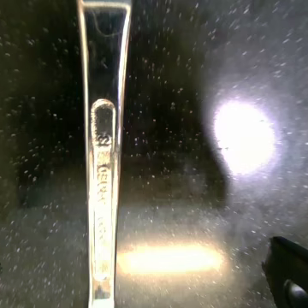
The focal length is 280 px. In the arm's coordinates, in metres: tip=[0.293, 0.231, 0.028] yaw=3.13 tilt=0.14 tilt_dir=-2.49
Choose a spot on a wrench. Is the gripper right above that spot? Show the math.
Wrench: at (101, 172)
Spot straight below the gripper: (123, 218)
Gap right in the picture ~ -0.008 m
Gap up in the picture ~ 0.023 m
Picture right, in the arm's axes = (cos(yaw), sin(yaw)) = (cos(3.13), sin(3.13)) = (-1.000, 0.012)
Picture up, in the arm's axes = (-sin(yaw), cos(yaw)) = (-0.012, -1.000)
Move = gap right * picture right + gap up * picture up = -0.008 * (-1.000, 0.012) + 0.023 * (-0.012, -1.000) = (0.008, -0.023) m
Target = tip + move = (0.293, 0.231) + (0.008, -0.023) = (0.301, 0.208) m
Distance to move = sqrt(0.008**2 + (-0.023)**2) = 0.024 m
Lined up (within 0.02 m)? 0.024 >= 0.02, so no
